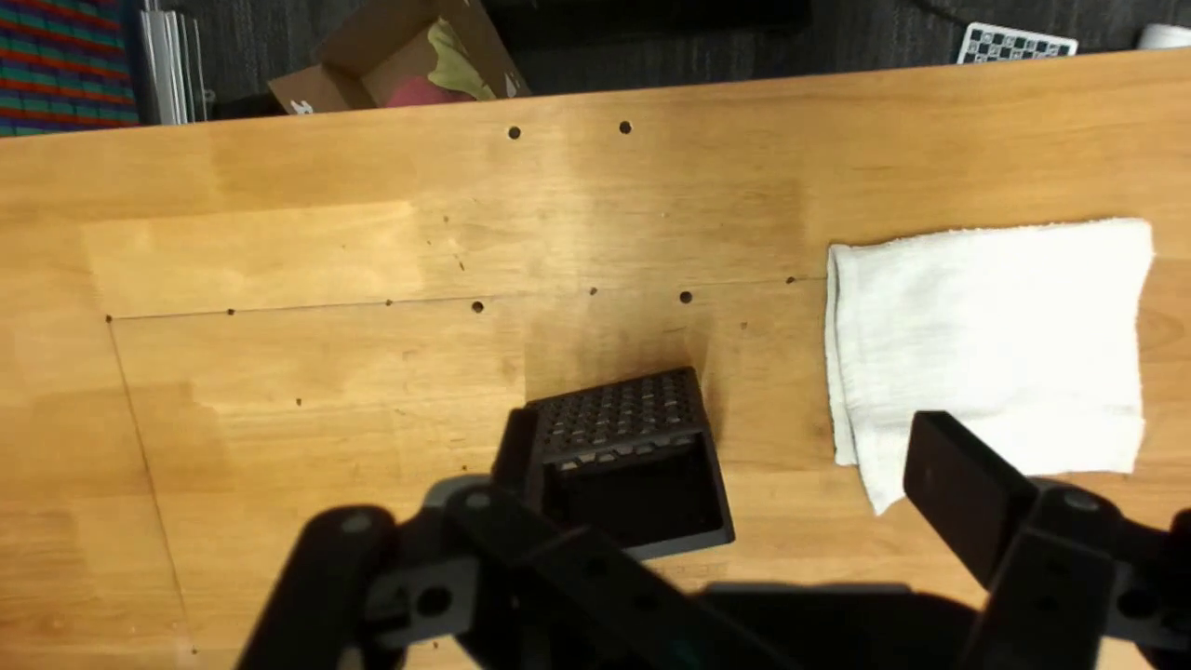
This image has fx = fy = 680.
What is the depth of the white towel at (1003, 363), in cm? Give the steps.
True span ≈ 22.3 cm
Endpoints: (828, 381), (1137, 350)
Span in the image = sqrt((1137 - 828)^2 + (381 - 350)^2) = 311 px
Distance = focal length * true span / span in the image = 680 * 22.3 / 311 = 48.8 cm
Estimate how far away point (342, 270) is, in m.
0.53
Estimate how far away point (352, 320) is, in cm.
53.7
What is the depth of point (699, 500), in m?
0.44
